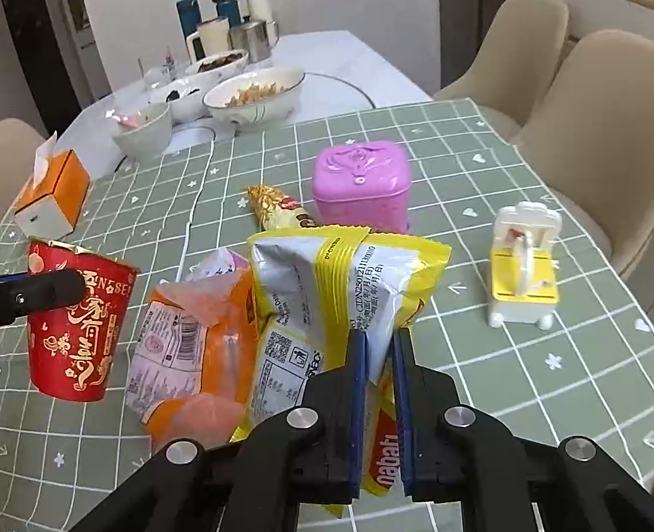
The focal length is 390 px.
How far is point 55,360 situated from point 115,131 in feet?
1.814

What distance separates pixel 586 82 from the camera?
2.189 ft

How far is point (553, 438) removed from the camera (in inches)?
8.62

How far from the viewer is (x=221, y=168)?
0.531m

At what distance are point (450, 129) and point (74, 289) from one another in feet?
1.635

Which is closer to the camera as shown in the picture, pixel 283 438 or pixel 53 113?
pixel 283 438

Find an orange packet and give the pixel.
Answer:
(199,344)

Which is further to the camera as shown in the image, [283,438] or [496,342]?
[496,342]

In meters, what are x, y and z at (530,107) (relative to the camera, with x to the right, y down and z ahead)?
(0.600, -0.476, 0.982)

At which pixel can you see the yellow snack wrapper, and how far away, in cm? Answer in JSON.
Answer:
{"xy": [337, 287], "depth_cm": 12.6}

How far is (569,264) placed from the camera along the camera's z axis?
1.035ft

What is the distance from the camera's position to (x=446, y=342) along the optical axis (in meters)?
0.292

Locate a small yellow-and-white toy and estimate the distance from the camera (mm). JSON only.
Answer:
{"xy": [523, 262], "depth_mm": 260}

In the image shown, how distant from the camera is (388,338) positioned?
11.7 centimetres

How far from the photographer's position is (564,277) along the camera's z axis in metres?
0.308

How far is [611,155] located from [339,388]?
0.865 metres

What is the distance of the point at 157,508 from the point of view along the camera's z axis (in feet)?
0.177

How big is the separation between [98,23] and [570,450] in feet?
7.289

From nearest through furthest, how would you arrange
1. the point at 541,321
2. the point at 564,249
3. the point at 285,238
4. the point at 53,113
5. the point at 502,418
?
1. the point at 285,238
2. the point at 502,418
3. the point at 541,321
4. the point at 564,249
5. the point at 53,113

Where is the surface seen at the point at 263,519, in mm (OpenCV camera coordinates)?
(-12, 42, 55)
